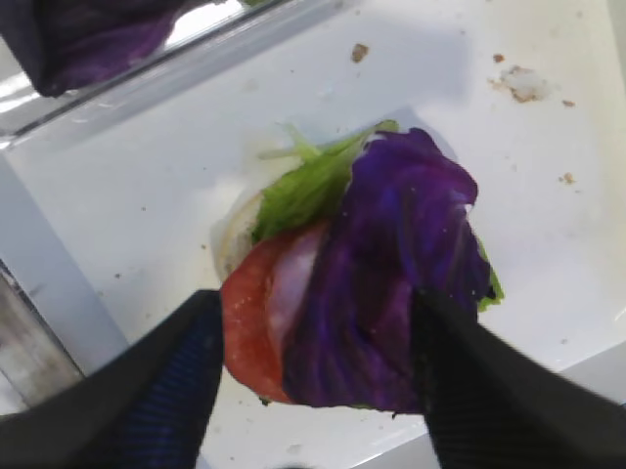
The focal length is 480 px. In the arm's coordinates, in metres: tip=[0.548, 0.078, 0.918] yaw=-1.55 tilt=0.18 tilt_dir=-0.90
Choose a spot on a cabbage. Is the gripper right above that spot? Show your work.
Cabbage: at (401, 254)
Where the gripper would land: (300, 271)
Offset right in the image ≈ 0.030 m
Offset up in the image ≈ 0.008 m
Image right, in the arm's axes = (cos(yaw), sin(yaw)) = (cos(-1.55), sin(-1.55)) = (0.021, -1.000)
Image up, in the arm's axes = (-sin(yaw), cos(yaw)) = (1.000, 0.021)
Move = offset right * image right + offset up * image up = 0.030 * (0.021, -1.000) + 0.008 * (1.000, 0.021) = (0.009, -0.030) m
New position = tip + move = (0.548, 0.078) + (0.009, -0.030) = (0.557, 0.048) m
Distance to move = sqrt(0.009^2 + (-0.030)^2) = 0.031 m
Lined up (within 0.02 m)? 0.031 >= 0.02, so no
